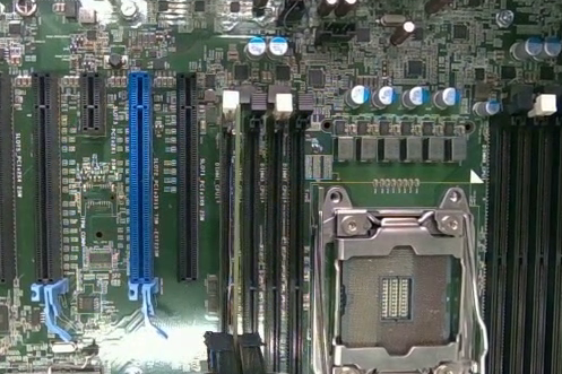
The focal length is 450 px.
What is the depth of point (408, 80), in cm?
20.4
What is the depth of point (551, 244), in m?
0.208
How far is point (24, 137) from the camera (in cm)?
19.7
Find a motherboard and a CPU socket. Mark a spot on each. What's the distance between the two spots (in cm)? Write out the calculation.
Motherboard: pixel (135, 173), depth ~ 19.4 cm
CPU socket: pixel (396, 304), depth ~ 20.6 cm
Difference across the image ~ 13.3 cm
Depth difference = 20.6 - 19.4 = 1.2 cm
Distance = sqrt(difference across the image**2 + depth difference**2) = sqrt(13.3**2 + 1.2**2) = 13.4 cm
